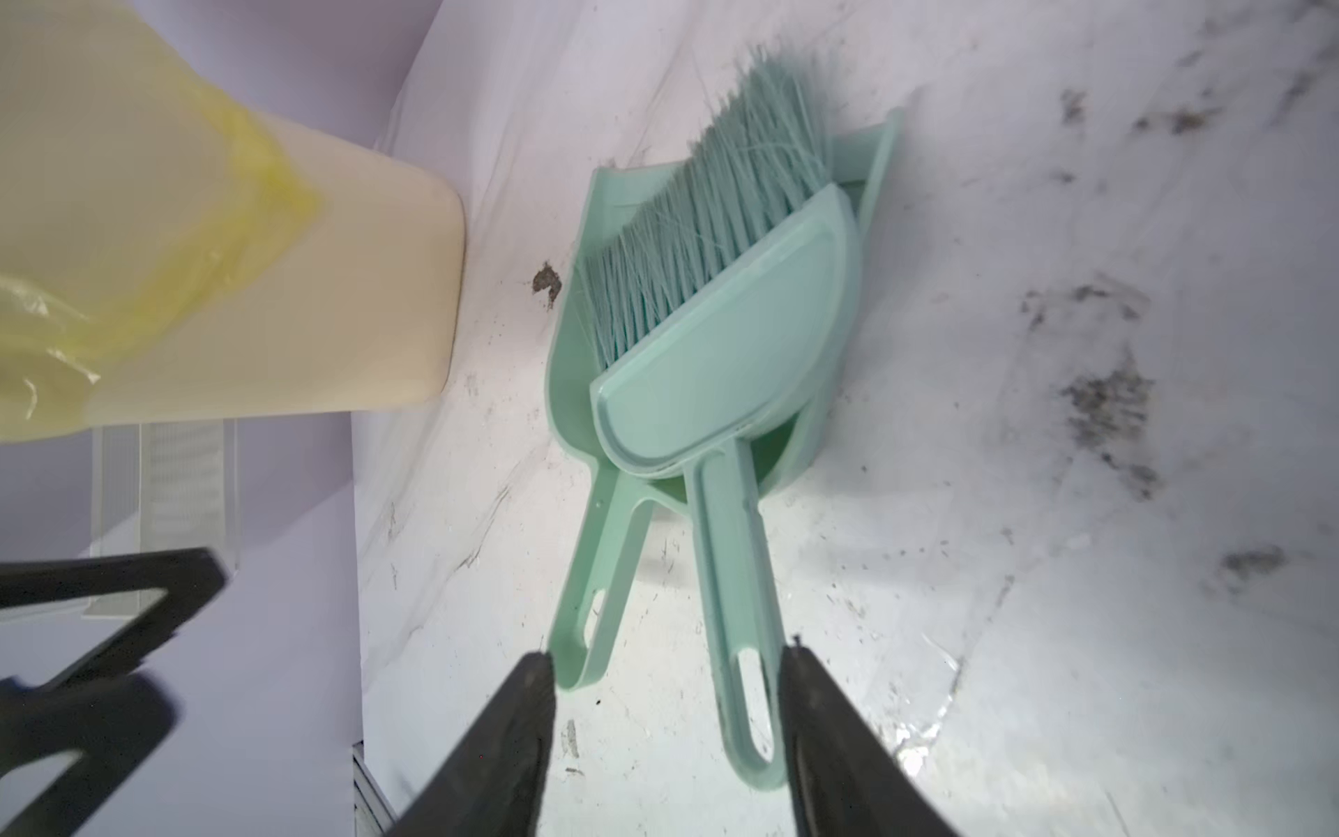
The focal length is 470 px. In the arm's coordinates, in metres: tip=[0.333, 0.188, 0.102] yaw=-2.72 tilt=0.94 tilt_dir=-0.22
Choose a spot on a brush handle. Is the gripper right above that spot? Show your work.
Brush handle: at (734, 571)
Where the gripper would land: (755, 624)
Gap right in the picture: about -0.010 m
Gap up in the picture: about 0.010 m
Picture right, in the arm's axes = (cos(yaw), sin(yaw)) = (cos(-2.72), sin(-2.72)) = (-0.912, -0.409)
Picture up, in the arm's axes = (-sin(yaw), cos(yaw)) = (0.409, -0.912)
Move = gap right * picture right + gap up * picture up = -0.010 * (-0.912, -0.409) + 0.010 * (0.409, -0.912) = (0.013, -0.005) m
New position = tip + move = (0.333, 0.188) + (0.013, -0.005) = (0.346, 0.183) m
Length of the move = sqrt(0.013^2 + (-0.005)^2) = 0.014 m
Lined up (within 0.02 m)? 0.014 < 0.02, so yes
